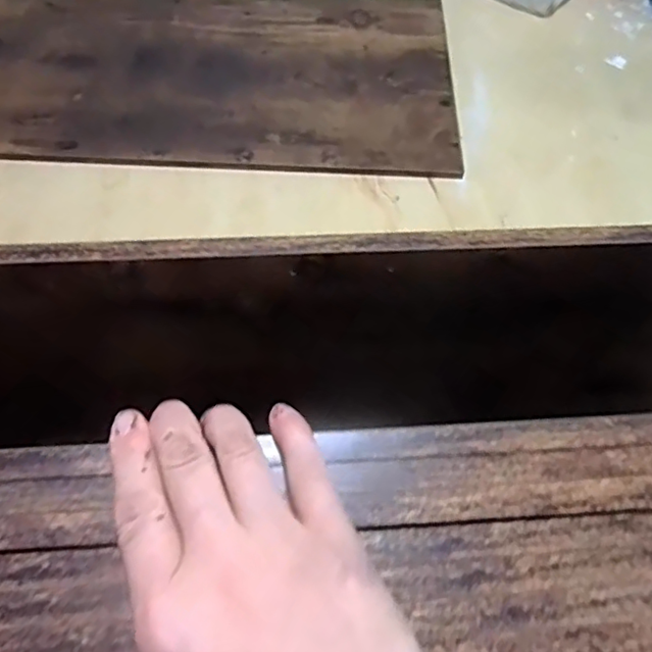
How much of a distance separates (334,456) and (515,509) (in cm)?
7.5

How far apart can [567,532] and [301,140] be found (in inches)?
20.77

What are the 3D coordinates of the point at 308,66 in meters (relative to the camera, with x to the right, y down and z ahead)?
(-0.022, -0.321, 0.719)

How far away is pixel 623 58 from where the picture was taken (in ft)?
2.523

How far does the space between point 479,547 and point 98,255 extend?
21.1cm

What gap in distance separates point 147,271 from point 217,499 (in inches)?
5.06

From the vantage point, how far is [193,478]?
8.48 inches

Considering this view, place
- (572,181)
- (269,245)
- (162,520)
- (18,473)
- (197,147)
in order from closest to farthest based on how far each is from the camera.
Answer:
(162,520) < (18,473) < (269,245) < (197,147) < (572,181)

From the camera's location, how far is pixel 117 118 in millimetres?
672

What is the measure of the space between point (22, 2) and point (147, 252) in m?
0.649

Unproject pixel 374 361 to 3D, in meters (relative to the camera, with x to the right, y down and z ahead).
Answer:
(0.028, 0.020, 0.355)

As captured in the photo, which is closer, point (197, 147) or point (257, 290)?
point (257, 290)

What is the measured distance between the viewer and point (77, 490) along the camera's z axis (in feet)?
0.770

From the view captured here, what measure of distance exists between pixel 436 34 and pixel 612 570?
0.695 metres

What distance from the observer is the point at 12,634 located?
0.214 m

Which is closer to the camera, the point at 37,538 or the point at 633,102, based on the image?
the point at 37,538

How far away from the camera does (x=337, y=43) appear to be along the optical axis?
73.8cm

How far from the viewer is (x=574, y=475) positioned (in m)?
0.255

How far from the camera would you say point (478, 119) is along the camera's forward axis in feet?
2.367

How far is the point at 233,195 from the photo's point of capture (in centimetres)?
65.7

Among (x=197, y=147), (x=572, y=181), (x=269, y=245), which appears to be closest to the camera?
(x=269, y=245)

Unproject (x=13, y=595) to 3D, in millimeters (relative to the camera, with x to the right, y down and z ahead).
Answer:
(-113, 97, 219)

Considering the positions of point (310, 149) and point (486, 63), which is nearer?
point (310, 149)
